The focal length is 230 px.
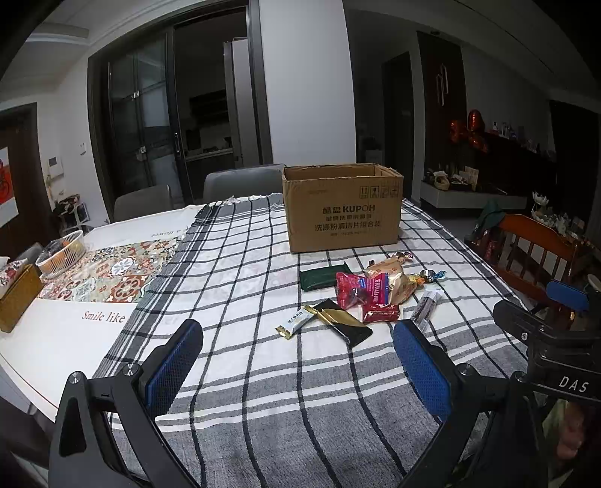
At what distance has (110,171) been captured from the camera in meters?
1.465

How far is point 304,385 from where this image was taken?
228 millimetres

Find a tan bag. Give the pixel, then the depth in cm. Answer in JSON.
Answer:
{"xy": [393, 282], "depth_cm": 31.8}

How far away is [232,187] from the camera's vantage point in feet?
2.936

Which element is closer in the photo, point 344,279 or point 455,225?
point 344,279

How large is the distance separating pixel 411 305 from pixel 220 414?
29.7 cm

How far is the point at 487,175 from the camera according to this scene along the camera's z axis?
209.5cm

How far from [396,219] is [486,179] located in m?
2.937

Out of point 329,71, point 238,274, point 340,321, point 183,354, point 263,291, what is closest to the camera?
point 183,354

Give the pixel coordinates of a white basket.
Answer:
(62, 253)

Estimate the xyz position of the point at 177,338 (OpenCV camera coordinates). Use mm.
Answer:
(-51, 35, 83)

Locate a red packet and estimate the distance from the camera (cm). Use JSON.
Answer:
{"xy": [357, 289], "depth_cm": 31.6}

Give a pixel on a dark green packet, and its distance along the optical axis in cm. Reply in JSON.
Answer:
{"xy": [323, 277], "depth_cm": 37.9}

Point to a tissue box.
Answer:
(17, 291)

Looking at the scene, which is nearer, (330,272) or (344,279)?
(344,279)

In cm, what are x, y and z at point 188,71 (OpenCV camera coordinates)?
(-176.6, -296.4, 250.3)

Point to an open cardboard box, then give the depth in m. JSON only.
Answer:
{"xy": [344, 208], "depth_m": 0.421}

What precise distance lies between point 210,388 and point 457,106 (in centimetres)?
315.9

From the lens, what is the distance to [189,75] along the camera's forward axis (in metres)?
2.552

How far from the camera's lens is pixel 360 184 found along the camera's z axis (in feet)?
1.300

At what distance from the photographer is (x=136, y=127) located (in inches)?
52.05

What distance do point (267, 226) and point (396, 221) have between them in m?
0.329

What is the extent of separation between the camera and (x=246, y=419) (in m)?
0.193
